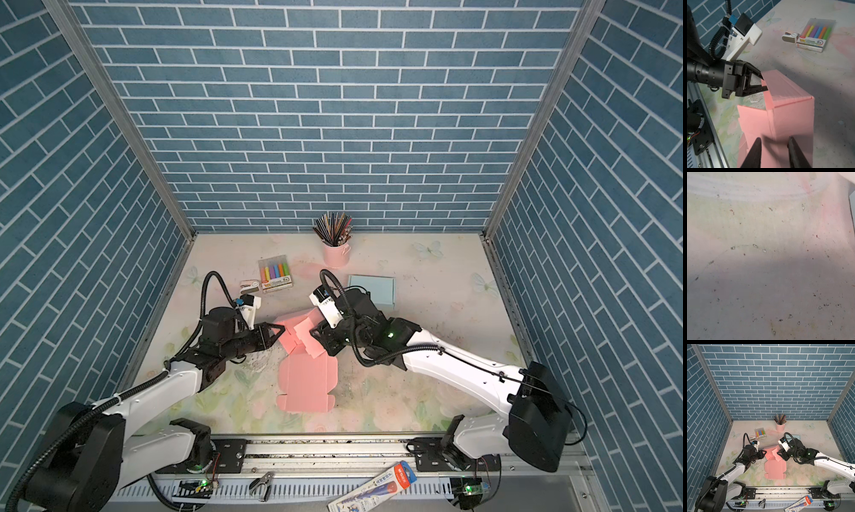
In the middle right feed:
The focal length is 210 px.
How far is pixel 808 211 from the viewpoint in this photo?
0.881 feet

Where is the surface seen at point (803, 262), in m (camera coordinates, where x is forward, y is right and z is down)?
(0.233, 0.037, 0.008)

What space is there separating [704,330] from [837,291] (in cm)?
14.8

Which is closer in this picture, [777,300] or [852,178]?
[777,300]

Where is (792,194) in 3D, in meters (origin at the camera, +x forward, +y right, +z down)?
(0.265, 0.028, -0.067)

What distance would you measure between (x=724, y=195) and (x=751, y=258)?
2.31 inches

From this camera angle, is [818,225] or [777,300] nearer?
[777,300]

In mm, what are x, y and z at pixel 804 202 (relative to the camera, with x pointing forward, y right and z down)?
(270, 43, -61)

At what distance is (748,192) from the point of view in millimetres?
235

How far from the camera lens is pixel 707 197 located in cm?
21.1

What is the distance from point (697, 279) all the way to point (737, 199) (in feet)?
0.28

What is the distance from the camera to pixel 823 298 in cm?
22.5

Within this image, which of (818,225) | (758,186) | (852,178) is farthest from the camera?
(852,178)

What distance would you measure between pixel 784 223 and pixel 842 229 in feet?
0.32

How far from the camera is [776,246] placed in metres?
0.22

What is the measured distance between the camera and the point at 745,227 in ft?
0.71

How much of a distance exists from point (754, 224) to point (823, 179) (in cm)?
14.5

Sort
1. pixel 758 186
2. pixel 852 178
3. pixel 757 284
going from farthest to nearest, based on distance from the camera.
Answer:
pixel 852 178
pixel 758 186
pixel 757 284

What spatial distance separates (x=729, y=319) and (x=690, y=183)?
111 millimetres

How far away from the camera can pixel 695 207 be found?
0.20 metres

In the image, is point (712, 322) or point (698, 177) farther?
point (698, 177)

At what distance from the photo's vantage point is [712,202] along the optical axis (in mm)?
211

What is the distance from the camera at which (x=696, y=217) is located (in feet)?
0.65
